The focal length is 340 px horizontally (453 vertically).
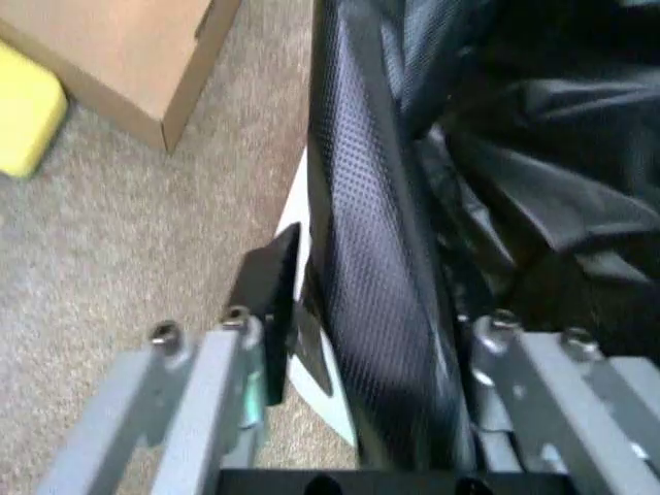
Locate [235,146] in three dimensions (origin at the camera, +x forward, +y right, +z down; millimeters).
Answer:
(335, -93, -81)

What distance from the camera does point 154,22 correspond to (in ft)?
0.88

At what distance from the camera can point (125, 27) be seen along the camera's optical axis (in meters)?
0.26

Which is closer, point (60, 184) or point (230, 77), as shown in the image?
point (60, 184)

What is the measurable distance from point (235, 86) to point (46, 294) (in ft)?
0.71

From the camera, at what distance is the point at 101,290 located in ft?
0.90

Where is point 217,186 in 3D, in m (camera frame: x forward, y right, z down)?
(0.323, -0.108, -0.050)

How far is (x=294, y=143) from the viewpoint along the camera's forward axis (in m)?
0.36

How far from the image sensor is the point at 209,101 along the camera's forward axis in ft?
1.09

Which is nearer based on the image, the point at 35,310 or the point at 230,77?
the point at 35,310

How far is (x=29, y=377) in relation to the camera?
0.25 m

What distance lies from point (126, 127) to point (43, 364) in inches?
6.18

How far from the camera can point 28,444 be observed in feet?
0.81

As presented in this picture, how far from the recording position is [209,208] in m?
0.32

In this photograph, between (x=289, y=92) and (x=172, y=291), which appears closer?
(x=172, y=291)

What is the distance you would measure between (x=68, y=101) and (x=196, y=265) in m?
0.15

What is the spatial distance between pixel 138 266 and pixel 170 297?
0.03m

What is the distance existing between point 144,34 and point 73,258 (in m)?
0.15

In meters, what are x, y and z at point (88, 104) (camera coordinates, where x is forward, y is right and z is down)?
(0.285, -0.208, -0.098)

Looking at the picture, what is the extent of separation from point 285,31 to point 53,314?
303 millimetres

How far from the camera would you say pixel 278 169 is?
0.35 metres
